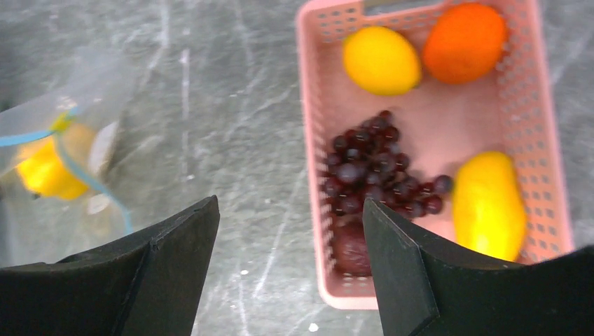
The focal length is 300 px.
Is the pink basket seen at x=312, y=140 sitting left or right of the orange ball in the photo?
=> left
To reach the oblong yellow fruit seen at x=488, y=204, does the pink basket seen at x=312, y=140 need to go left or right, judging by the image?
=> right
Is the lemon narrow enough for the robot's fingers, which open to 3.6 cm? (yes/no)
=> no
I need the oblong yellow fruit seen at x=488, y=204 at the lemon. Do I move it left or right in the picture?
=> left
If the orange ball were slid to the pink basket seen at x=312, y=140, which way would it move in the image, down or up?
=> down
